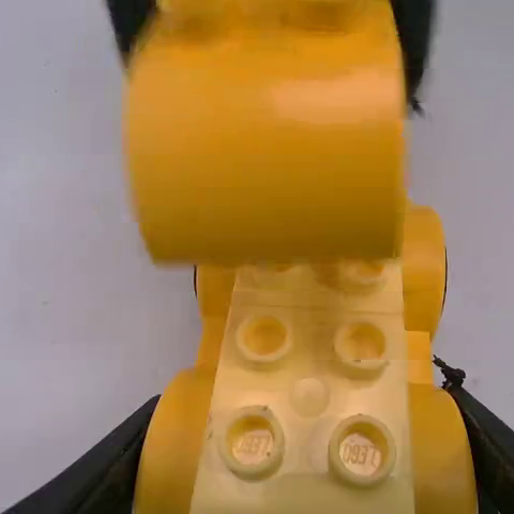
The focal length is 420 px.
Query: Could you estimate how far the rounded block at (271, 150) is from the fingertips of the gripper? (in centimeters) No need to be exact.
Result: 7
